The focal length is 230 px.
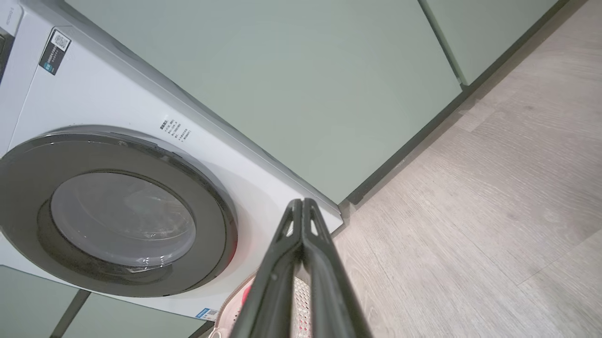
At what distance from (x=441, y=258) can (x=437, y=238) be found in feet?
0.15

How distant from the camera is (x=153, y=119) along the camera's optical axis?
42.1 cm

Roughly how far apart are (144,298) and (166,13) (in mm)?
748

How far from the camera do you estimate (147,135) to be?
0.43 metres

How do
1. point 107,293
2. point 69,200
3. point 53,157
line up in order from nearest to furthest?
1. point 53,157
2. point 69,200
3. point 107,293

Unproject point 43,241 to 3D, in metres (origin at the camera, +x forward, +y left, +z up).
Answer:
(0.490, 0.582, -0.121)

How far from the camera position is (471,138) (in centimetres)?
56.0

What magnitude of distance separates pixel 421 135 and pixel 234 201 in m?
0.50

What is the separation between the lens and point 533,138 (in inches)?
17.88

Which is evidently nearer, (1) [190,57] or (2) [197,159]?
(1) [190,57]

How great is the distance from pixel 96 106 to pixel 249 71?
0.27 metres

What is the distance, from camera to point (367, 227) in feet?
2.14

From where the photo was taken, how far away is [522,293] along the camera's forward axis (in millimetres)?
353

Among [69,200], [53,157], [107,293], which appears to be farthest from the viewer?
[107,293]

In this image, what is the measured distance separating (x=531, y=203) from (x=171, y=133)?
0.68 metres

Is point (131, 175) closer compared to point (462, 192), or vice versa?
point (131, 175)

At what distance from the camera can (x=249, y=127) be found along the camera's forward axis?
48.2 centimetres

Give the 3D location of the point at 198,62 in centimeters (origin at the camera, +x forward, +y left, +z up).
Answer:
(39.9, 18.0, 22.1)

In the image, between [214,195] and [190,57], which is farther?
[214,195]

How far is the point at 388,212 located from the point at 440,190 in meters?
0.14

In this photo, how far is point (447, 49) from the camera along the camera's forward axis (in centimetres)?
48.2

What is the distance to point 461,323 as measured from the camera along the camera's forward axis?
39.2 cm

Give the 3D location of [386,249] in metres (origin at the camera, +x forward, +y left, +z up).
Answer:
(0.576, -0.212, -0.154)
